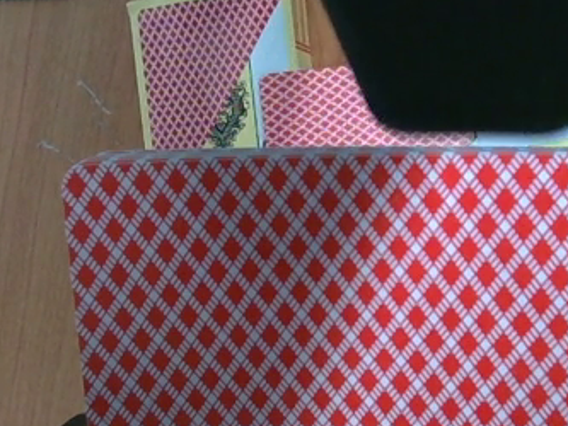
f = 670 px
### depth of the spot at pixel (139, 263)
Around 7.8cm

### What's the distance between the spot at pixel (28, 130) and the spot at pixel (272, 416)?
Around 25.8cm

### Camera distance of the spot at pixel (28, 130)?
Around 30.2cm

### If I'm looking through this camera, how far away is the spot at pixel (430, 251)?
Around 7.1cm

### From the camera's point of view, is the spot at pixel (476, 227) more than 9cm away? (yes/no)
No

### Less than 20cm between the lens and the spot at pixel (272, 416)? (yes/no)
Yes

